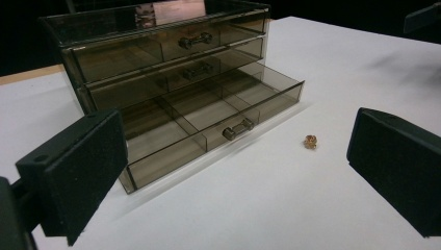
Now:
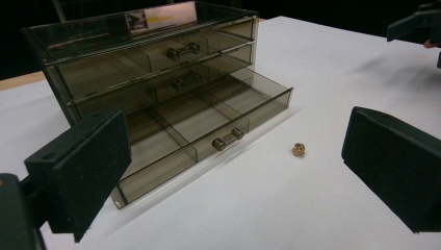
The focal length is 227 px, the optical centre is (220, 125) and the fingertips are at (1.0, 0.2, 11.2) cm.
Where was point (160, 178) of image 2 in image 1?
[170, 166]
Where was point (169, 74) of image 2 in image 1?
[180, 63]
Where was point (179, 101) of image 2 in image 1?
[189, 94]
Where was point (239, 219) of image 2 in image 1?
[249, 207]
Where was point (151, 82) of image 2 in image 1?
[162, 71]
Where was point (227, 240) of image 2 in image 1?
[236, 227]
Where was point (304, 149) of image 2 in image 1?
[316, 141]
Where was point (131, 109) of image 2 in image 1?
[142, 98]
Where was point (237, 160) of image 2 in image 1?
[248, 151]
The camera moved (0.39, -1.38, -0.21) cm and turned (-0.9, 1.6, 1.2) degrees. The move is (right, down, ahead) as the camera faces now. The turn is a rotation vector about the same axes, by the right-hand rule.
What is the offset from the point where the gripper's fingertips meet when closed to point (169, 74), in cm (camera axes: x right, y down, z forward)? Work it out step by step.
Same point in image 1: (180, 63)
Lens distortion: small
Corrected for the turn = (180, 63) rotated by (0.9, -1.6, -1.2) degrees = (172, 60)
Shift in y = 60 - 74 = -14 px
Pixels from centre = 60 - 125 = -65 px
Depth = (focal length · move down - pixels from centre · move ahead) / shift = (227 · (-1.38) - (-65) · (-0.21)) / (-14) = (-313.26 - 13.65) / (-14) = -326.91 / (-14) = 23.4 cm
Right of the camera = (x - centre x) · depth / focal length = (169 - 220) · 23.4 / 227 = -5.3 cm
Down from the camera = (y - centre y) · depth / focal length = (74 - 125) · 23.4 / 227 = -5.3 cm
From the fingertips = (right, down, depth) - fingertips = (-5.3, -5.3, 23.4) - (1.0, 0.2, 11.2) = (-6.3, -5.5, 12.2) cm
Between the fingers? no
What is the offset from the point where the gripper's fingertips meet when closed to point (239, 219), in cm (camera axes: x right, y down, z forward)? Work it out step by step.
Same point in image 1: (249, 207)
Lens distortion: small
Corrected for the turn = (249, 207) rotated by (0.9, -1.6, -1.2) degrees = (244, 202)
Shift in y = 202 - 219 = -17 px
Pixels from centre = 202 - 125 = 77 px
Depth = (focal length · move down - pixels from centre · move ahead) / shift = (227 · (-1.38) - 77 · (-0.21)) / (-17) = (-313.26 - (-16.17)) / (-17) = -297.09 / (-17) = 17.5 cm
Right of the camera = (x - centre x) · depth / focal length = (239 - 220) · 17.5 / 227 = 1.5 cm
Down from the camera = (y - centre y) · depth / focal length = (219 - 125) · 17.5 / 227 = 7.2 cm
From the fingertips = (right, down, depth) - fingertips = (1.5, 7.2, 17.5) - (1.0, 0.2, 11.2) = (0.5, 7.0, 6.3) cm
Between the fingers? no
